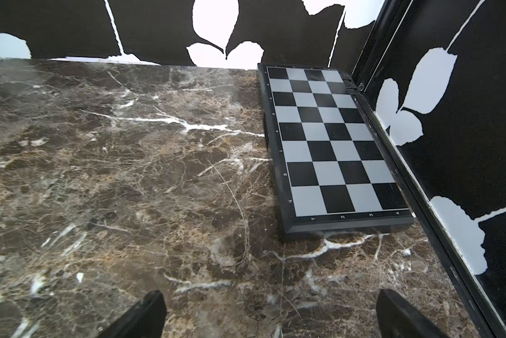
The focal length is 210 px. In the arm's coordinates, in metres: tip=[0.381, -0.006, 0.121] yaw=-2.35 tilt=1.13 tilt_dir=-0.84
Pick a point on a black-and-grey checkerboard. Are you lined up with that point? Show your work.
Black-and-grey checkerboard: at (328, 147)
Spot straight below the gripper: (252, 325)
Gap right in the image ≈ 0.087 m
Gap up in the image ≈ 0.177 m
Image right, in the arm's axes = (cos(yaw), sin(yaw)) = (cos(-2.35), sin(-2.35)) = (-0.703, -0.711)
Image up, in the arm's axes = (-sin(yaw), cos(yaw)) = (0.711, -0.703)
Move = gap right × image right + gap up × image up = 0.087 × (-0.703, -0.711) + 0.177 × (0.711, -0.703) = (0.065, -0.186) m
Goal = tip + move = (0.381, -0.006) + (0.065, -0.186) = (0.446, -0.192) m
Distance to move = √(0.065² + (-0.186)²) = 0.197 m
Lined up (within 0.02 m)? 0.197 ≥ 0.02, so no
